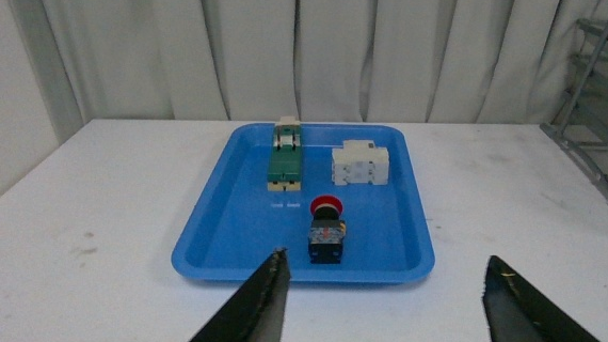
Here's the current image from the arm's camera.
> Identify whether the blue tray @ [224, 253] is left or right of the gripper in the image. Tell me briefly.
My answer: left.
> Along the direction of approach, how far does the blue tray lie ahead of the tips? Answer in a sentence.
The blue tray is 28.8cm ahead.
